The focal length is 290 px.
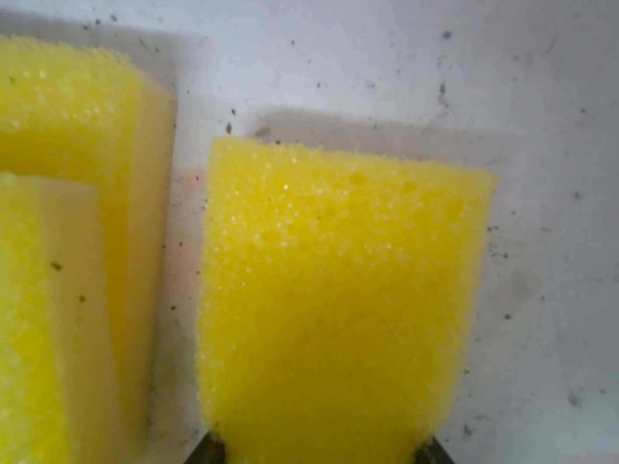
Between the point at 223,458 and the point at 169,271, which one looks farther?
the point at 169,271

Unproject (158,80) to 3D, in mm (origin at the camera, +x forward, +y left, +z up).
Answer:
(94, 46, 42)

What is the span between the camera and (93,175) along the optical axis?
7.3cm

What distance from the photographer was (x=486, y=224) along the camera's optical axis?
0.288 ft

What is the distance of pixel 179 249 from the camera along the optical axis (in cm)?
9.5

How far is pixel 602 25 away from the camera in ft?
0.28

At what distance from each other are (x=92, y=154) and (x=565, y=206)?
0.426 feet

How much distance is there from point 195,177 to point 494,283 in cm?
9.8

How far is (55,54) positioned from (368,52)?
0.260 ft

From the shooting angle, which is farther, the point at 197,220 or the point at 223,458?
the point at 197,220

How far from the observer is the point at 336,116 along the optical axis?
0.09 metres

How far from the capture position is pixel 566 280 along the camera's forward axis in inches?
3.45

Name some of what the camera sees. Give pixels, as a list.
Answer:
- single yellow sponge (337,275)

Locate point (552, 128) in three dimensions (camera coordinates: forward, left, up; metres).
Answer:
(0.087, -0.072, 0.028)

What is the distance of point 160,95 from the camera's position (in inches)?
3.35

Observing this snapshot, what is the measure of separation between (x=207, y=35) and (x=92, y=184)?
5.3 centimetres

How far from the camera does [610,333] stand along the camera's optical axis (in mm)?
87
